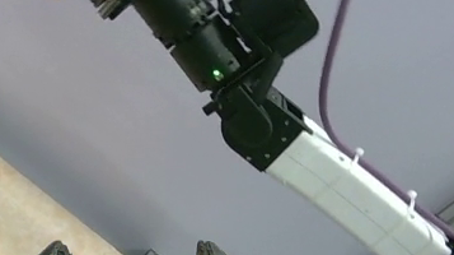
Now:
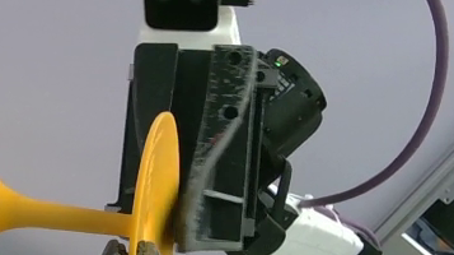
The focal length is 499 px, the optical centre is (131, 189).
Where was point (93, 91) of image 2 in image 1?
hidden
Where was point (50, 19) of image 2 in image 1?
out of view
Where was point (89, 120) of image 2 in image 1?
[154, 51]
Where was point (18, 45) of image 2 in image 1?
out of view
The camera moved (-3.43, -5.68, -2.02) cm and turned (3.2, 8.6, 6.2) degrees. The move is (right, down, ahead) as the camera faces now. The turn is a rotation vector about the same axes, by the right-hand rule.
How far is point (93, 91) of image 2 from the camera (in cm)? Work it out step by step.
Same point in image 1: hidden, so can't triangulate
Depth by eye ≈ 78.7 cm
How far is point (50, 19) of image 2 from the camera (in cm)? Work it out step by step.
Same point in image 1: out of view, so can't triangulate
Depth by eye ≈ 75.2 cm
